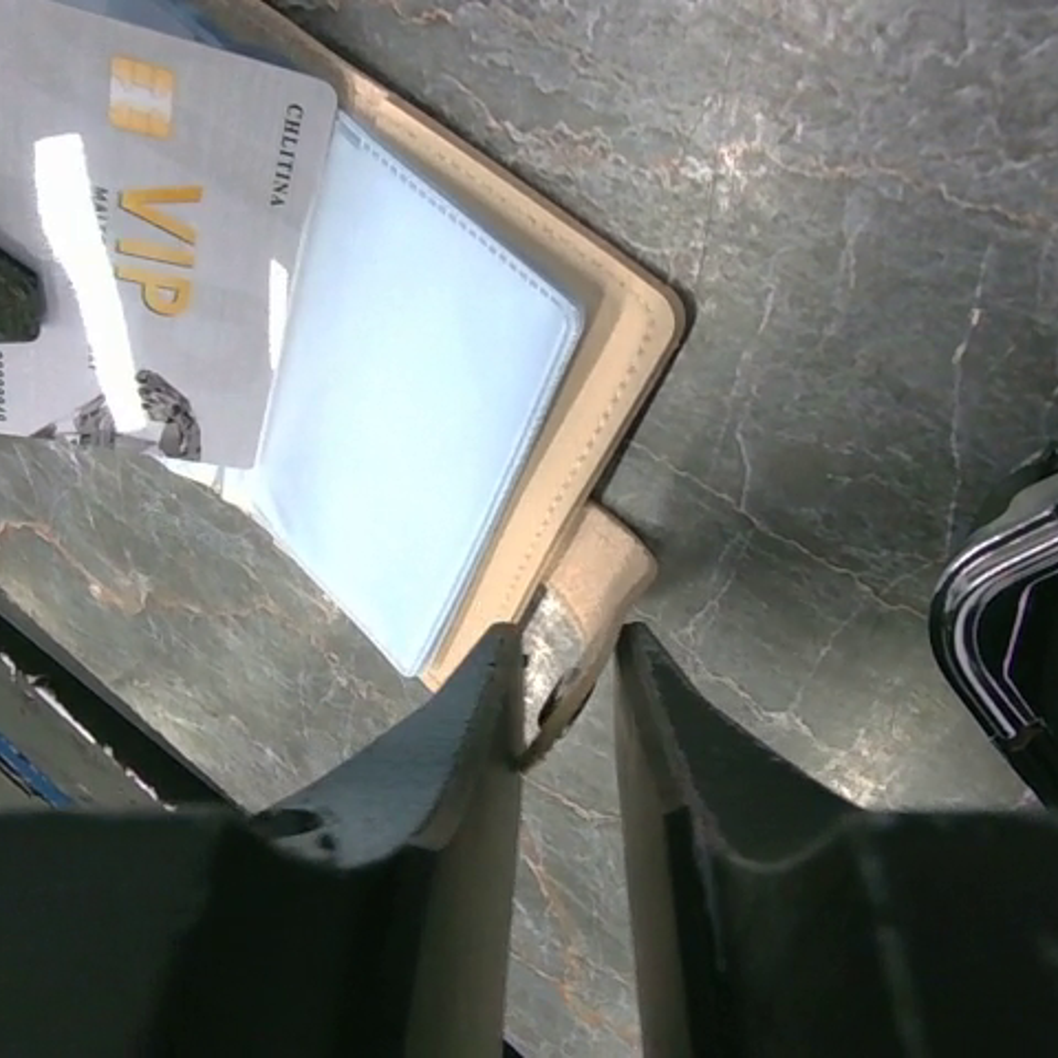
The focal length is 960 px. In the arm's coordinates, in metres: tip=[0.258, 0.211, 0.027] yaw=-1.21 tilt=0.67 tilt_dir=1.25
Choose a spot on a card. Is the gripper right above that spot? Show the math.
Card: pixel (131, 142)
Going straight down, the gripper lands at: (621, 594)
Error right in the picture ≈ -0.077 m
Error up in the picture ≈ 0.070 m
Picture right, in the arm's axes = (cos(yaw), sin(yaw)) = (cos(-1.21), sin(-1.21)) = (0.353, -0.936)
Picture up, in the arm's axes = (-sin(yaw), cos(yaw)) = (0.936, 0.353)
Move = error right × picture right + error up × picture up = -0.077 × (0.353, -0.936) + 0.070 × (0.936, 0.353) = (0.038, 0.097) m
Target = tip + move = (0.258, 0.211) + (0.038, 0.097) = (0.296, 0.308) m
Length of the move = √(0.038² + 0.097²) = 0.104 m
Lined up (within 0.02 m)? 0.104 ≥ 0.02, so no
